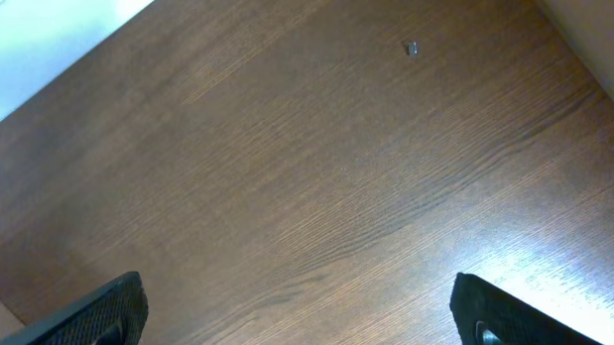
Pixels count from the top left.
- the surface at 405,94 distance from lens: 378mm
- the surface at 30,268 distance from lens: 434mm
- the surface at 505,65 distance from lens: 365mm
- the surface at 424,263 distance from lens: 371mm
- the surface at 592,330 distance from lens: 349mm
